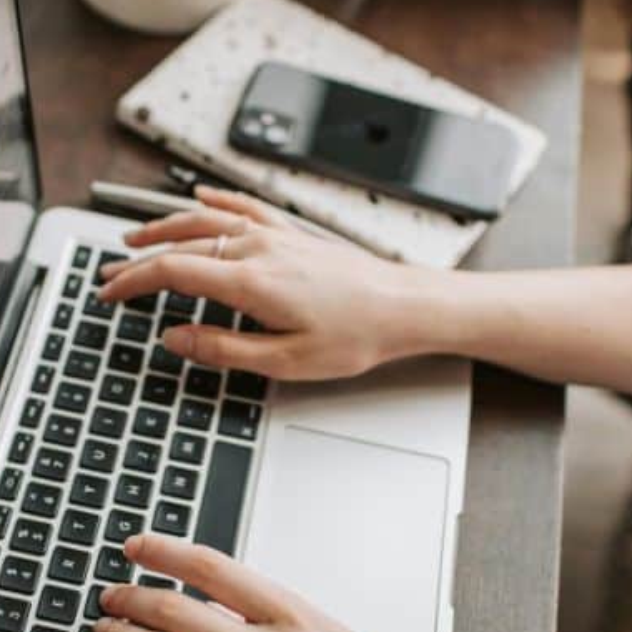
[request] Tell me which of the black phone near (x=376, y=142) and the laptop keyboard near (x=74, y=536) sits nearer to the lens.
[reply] laptop keyboard
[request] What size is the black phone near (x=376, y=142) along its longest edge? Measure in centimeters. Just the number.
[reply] 14.8
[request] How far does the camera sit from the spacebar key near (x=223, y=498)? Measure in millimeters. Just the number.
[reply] 751
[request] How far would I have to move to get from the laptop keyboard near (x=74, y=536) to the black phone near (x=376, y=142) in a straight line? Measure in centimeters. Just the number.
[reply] 28.9
